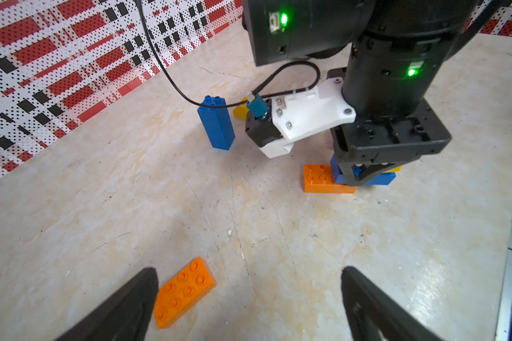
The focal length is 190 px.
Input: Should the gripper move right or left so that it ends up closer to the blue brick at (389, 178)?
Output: right
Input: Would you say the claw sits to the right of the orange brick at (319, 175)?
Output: no
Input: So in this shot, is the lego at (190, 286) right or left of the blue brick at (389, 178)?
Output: left
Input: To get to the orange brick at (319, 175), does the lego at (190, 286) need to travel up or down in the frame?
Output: up
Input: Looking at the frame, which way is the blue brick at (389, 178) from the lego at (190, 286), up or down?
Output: up
